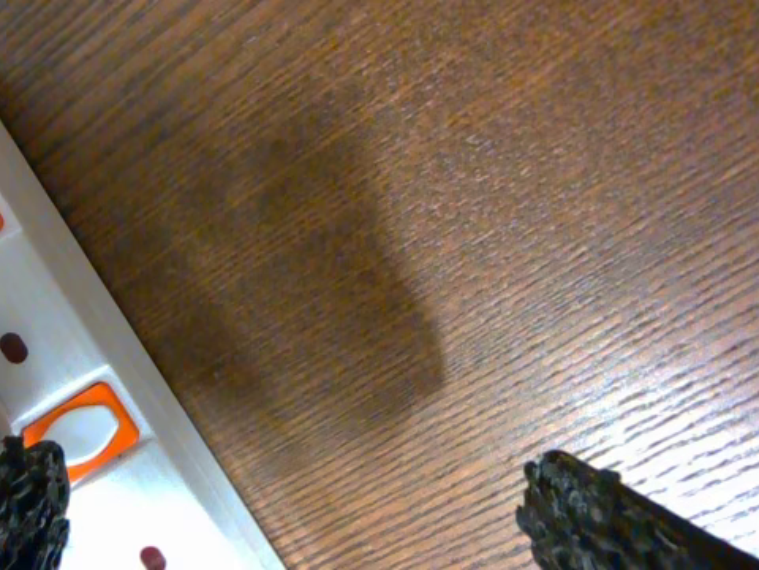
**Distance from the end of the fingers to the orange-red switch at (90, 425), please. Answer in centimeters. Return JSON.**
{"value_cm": 5}

